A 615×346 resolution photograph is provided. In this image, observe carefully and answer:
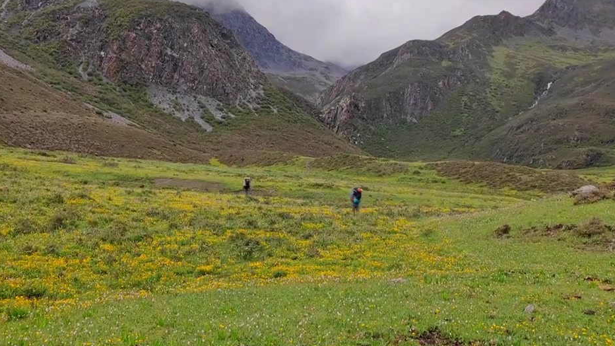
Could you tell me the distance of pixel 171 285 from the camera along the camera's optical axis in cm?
1965

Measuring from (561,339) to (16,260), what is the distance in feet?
69.1

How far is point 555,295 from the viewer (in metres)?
16.7

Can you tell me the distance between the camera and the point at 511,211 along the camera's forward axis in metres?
38.4

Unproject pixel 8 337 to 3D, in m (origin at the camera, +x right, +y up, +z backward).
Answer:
(-7.84, -4.29, -11.99)

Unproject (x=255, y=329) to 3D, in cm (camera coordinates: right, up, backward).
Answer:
(-148, -446, -1310)

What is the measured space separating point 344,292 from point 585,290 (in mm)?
9103

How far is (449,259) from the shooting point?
2515 centimetres

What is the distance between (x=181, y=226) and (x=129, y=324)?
16.9 metres

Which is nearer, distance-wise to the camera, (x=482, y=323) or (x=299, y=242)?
(x=482, y=323)

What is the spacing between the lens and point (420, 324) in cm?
1374

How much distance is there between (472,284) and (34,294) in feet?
56.6

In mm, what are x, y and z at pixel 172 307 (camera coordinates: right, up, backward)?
(-4575, -4537, -15473)

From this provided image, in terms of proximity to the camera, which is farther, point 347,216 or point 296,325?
point 347,216

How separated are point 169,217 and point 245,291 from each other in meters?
16.4

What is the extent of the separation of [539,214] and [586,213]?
10.2 ft

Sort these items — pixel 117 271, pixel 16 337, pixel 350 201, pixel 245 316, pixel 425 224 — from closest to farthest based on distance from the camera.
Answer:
pixel 16 337, pixel 245 316, pixel 117 271, pixel 425 224, pixel 350 201

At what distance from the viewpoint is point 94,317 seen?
559 inches

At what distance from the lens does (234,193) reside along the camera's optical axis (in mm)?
54304

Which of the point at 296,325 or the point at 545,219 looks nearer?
the point at 296,325

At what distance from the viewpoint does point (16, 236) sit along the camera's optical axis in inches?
936

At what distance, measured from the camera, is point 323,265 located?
2427cm

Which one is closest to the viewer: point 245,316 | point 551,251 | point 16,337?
point 16,337
